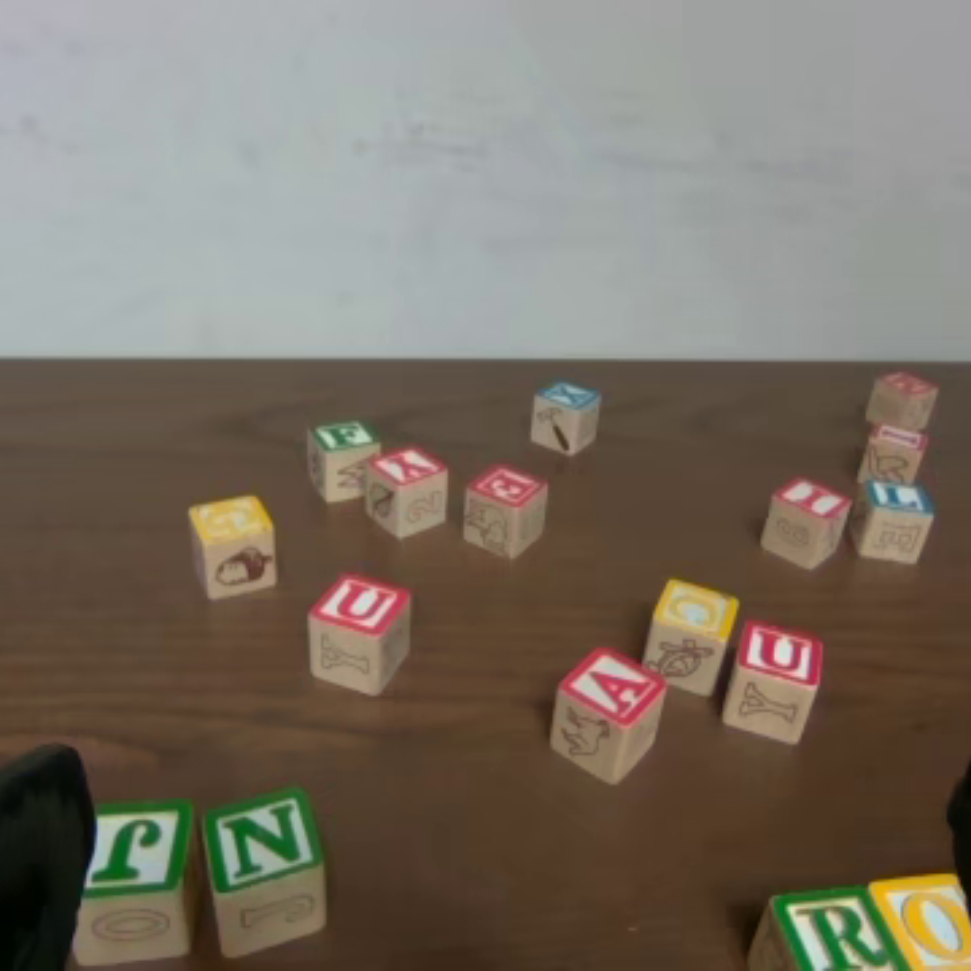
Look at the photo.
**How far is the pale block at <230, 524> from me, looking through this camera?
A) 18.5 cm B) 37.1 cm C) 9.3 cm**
B

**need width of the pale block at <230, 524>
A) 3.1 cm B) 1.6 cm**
A

